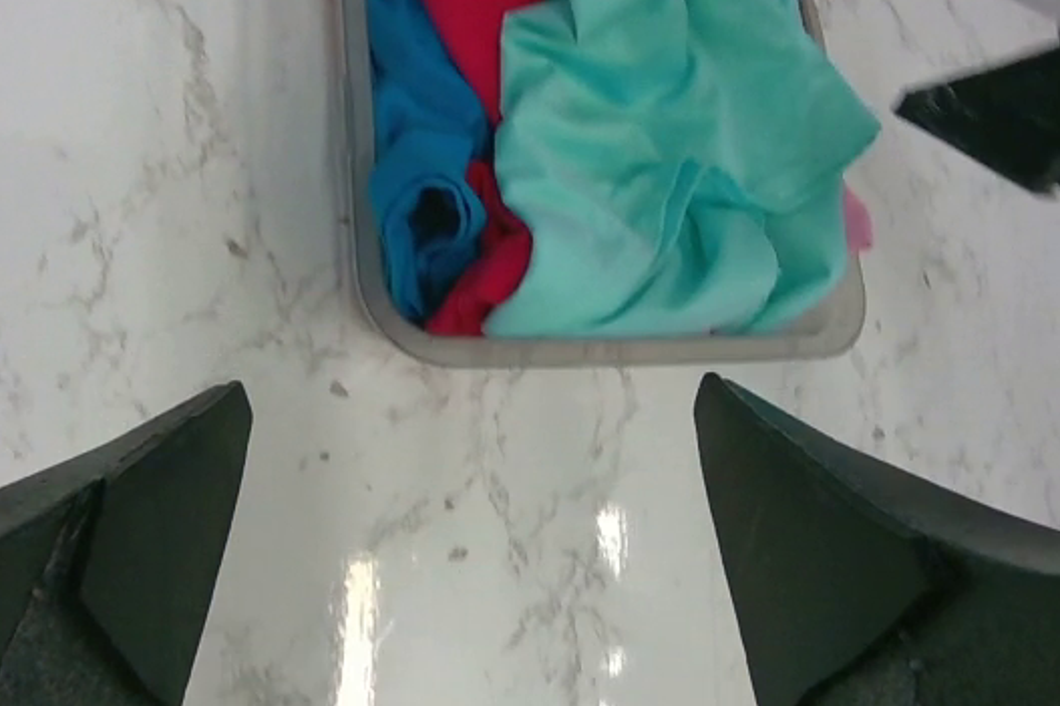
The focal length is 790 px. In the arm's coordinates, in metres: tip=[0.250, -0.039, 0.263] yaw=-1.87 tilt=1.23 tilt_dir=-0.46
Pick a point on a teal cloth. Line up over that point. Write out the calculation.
Teal cloth: at (680, 131)
Spot straight below the gripper: (247, 489)
Offset right in the image ≈ 0.213 m
Offset up in the image ≈ 0.201 m
Image right, in the arm's axes = (cos(yaw), sin(yaw)) = (cos(-1.87), sin(-1.87)) = (-0.295, -0.956)
Image up, in the arm's axes = (-sin(yaw), cos(yaw)) = (0.956, -0.295)
Move = offset right * image right + offset up * image up = 0.213 * (-0.295, -0.956) + 0.201 * (0.956, -0.295) = (0.129, -0.263) m
Target = tip + move = (0.250, -0.039) + (0.129, -0.263) = (0.379, -0.302) m
Length of the move = sqrt(0.129^2 + (-0.263)^2) = 0.293 m
Already lined up (within 0.02 m)? 0.293 >= 0.02, so no
